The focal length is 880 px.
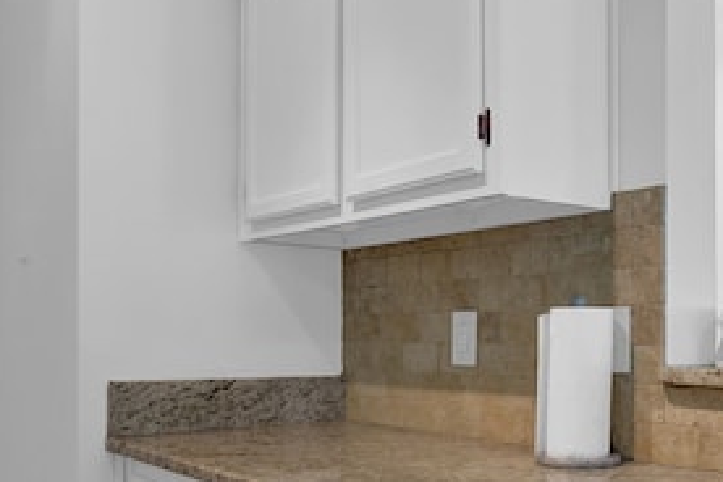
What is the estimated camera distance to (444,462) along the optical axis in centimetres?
168

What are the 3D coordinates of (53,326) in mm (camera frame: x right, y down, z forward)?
(-733, 216, 2283)

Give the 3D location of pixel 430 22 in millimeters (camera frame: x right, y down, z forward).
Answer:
(141, -415, 1713)

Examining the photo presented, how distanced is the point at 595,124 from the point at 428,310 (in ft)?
2.44

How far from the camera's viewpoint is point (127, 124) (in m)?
2.23

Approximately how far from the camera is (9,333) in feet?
8.80

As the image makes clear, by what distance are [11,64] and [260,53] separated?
0.84 m

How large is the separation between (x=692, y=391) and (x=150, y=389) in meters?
1.29

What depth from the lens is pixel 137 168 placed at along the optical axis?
2231mm

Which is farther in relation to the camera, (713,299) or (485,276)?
(485,276)

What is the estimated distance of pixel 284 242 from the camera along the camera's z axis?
239 centimetres

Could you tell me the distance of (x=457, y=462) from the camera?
1685 millimetres

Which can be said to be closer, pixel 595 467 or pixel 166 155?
pixel 595 467

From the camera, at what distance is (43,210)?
2.39m

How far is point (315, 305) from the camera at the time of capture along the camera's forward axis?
8.20ft

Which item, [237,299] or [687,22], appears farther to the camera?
[237,299]

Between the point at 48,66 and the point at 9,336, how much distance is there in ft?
2.61

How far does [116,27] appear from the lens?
223 centimetres

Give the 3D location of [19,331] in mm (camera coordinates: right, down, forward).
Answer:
(-915, 257, 2578)

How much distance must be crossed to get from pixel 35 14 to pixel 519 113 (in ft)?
4.91

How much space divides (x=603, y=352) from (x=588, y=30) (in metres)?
0.62
